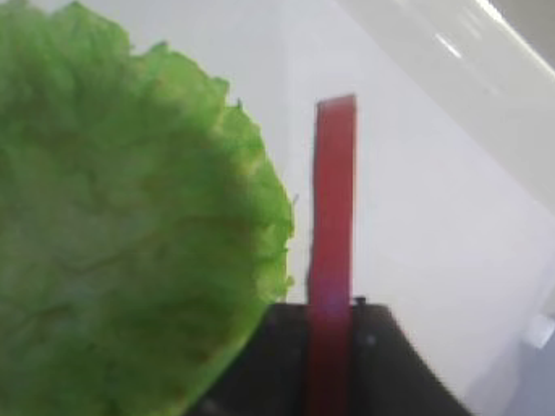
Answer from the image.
- What's the z-distance of the lettuce located at (x=36, y=258) from the camera?
- 191mm
- what depth is the tomato slice located at (x=332, y=245) at
- 114mm
- How far is the lettuce located at (x=36, y=258) from the spot at (x=238, y=339)?
- 54mm
- What's the distance between the tomato slice located at (x=332, y=245) and the spot at (x=258, y=272)?
- 97mm
- Is the spot at (x=398, y=88) nearer the camera than the spot at (x=230, y=206), or is it the reverse?
- The spot at (x=230, y=206)
